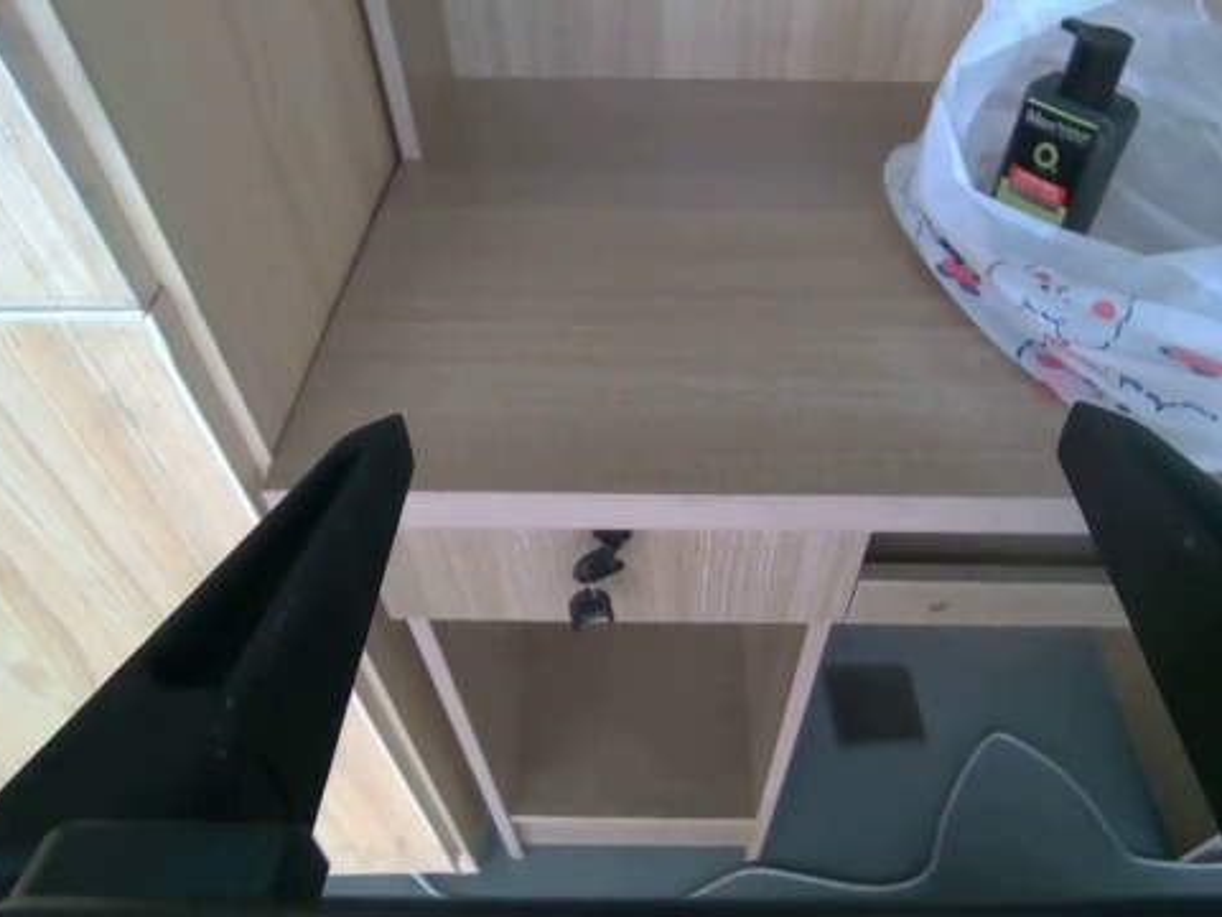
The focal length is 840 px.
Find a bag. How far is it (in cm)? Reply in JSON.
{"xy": [1218, 317], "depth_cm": 38.9}
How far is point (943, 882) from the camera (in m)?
0.998
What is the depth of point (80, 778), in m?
0.072
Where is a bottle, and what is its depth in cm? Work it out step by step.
Pixel: (1075, 123)
Edge pixels: (1025, 99), (1125, 145)
Apparent size = sqrt((1125 - 1025)**2 + (145 - 99)**2) = 110 px
Real size ~ 6.6 cm
Depth = focal length * real size / apparent size = 840 * 6.6 / 110 = 50.4 cm
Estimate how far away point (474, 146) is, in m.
0.644
